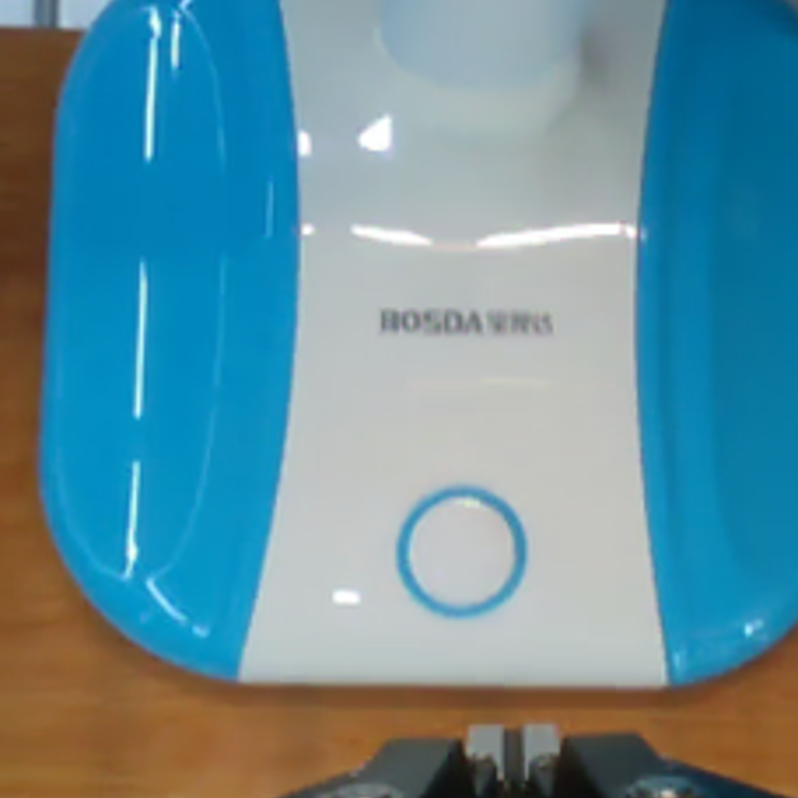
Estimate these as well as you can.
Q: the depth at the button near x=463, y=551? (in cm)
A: I'd say 31 cm.
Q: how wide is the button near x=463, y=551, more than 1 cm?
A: yes
